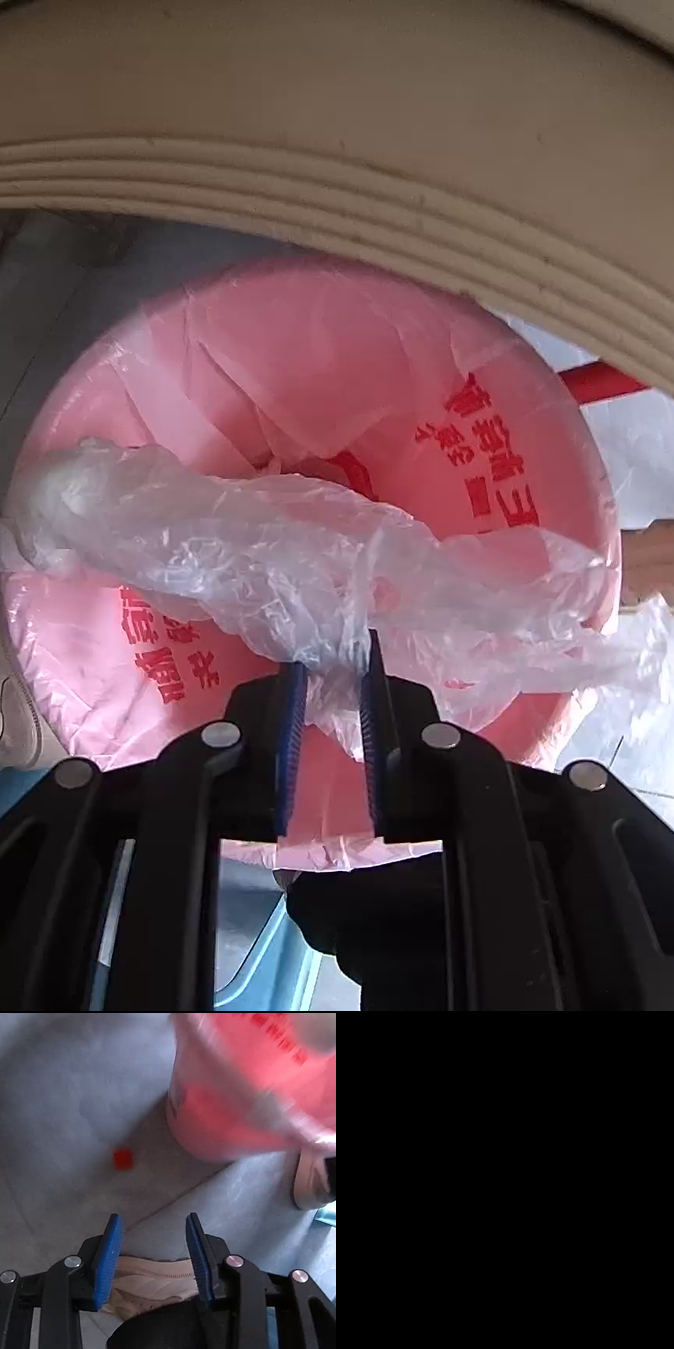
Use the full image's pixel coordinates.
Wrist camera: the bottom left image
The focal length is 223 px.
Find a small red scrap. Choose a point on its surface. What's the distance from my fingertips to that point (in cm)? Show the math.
Where the fingertips would meet: pixel (155, 1224), depth ≈ 13.1 cm
Small red scrap: pixel (124, 1159), depth ≈ 36.8 cm
Ahead = object depth - fingertip depth = 36.8 - 13.1 = 23.7 cm
Right of the fingertips ≈ -5.2 cm
Down from the fingertips ≈ -4.7 cm
Total distance = √(ahead² + right² + down²) = √(23.7² + (-5.2)² + (-4.7)²) = 24.7 cm
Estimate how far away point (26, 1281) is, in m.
0.068
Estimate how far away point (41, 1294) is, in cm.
6.3
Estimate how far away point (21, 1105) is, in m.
0.374
